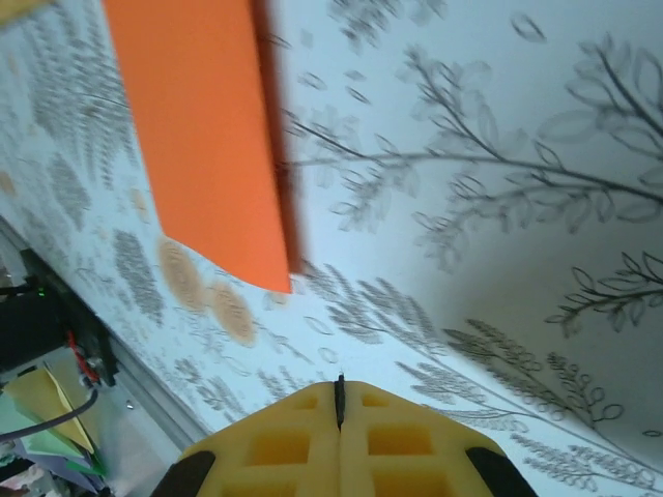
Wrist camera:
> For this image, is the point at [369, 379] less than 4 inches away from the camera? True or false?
False.
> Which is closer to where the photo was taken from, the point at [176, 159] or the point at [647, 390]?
point at [647, 390]
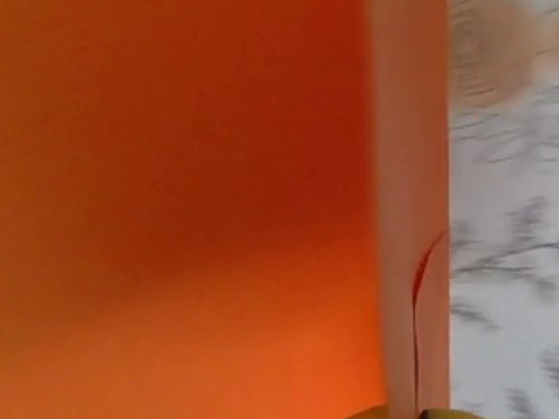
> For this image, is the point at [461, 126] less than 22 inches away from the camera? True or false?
True.
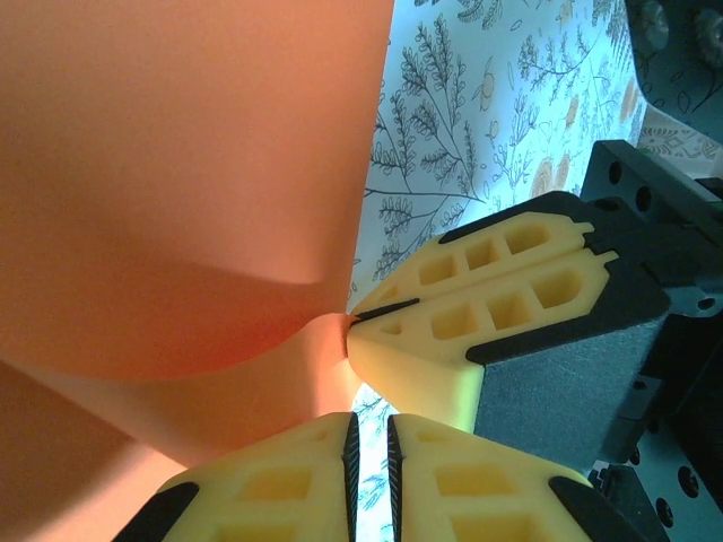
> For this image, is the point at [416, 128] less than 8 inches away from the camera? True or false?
True.
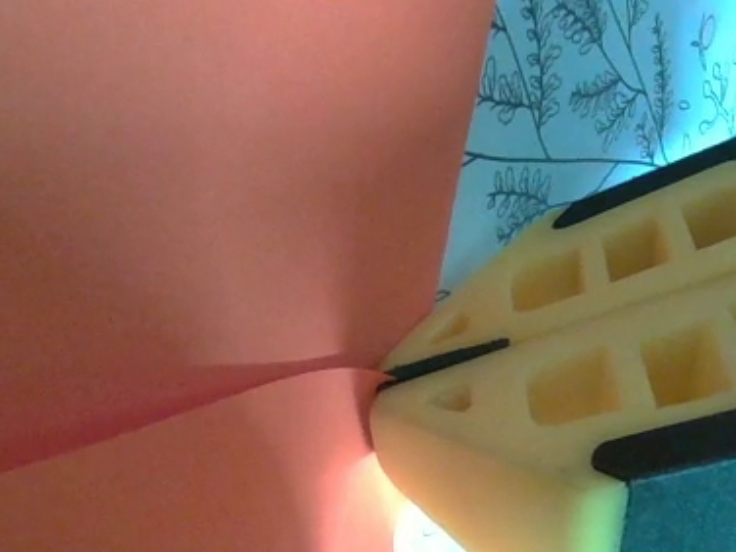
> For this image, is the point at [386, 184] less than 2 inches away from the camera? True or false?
False.
